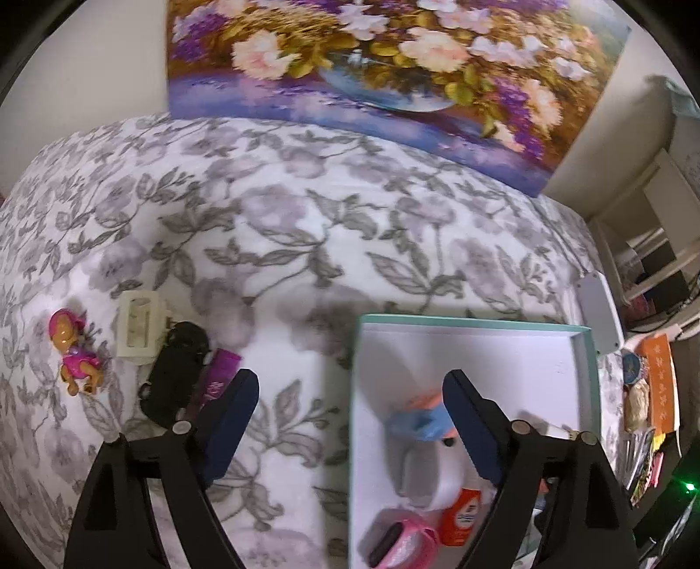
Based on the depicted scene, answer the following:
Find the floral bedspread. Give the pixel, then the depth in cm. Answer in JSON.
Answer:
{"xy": [306, 245], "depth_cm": 22.4}

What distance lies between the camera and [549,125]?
231 mm

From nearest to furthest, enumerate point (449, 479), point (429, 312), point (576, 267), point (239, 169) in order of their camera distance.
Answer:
point (449, 479) < point (429, 312) < point (239, 169) < point (576, 267)

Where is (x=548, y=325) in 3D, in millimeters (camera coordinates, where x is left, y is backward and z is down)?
(-196, -211, 25)

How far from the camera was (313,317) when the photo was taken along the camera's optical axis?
20.1 cm

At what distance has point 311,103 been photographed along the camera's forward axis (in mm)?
271

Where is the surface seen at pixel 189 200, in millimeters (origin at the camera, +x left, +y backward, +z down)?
(159, -221, -100)

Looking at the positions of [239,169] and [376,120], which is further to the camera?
[376,120]

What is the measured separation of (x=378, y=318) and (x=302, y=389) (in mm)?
73

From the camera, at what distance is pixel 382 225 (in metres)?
0.25

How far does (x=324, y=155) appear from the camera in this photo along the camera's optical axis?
10.76 inches

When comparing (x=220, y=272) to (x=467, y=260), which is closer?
(x=220, y=272)

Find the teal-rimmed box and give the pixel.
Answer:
[589, 349]

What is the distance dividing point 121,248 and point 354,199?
0.23m

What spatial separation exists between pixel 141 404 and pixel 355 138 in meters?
0.35

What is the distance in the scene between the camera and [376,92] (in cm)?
25.4

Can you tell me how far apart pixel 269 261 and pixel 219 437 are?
0.16m

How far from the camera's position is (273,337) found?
0.19 meters

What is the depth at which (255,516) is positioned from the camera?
5.39 inches

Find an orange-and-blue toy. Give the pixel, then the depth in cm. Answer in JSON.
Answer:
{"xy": [418, 423], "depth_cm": 12.2}
